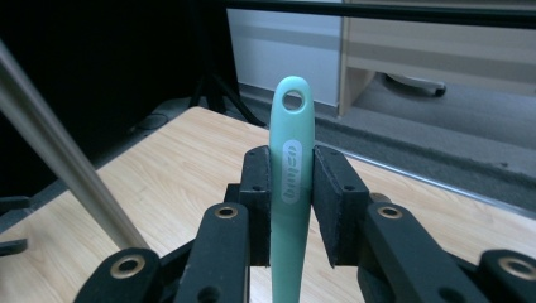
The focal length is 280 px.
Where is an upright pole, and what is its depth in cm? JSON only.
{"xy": [56, 166], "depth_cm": 15.7}
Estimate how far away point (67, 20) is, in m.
1.27
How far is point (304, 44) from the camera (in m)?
1.47
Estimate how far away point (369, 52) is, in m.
1.33
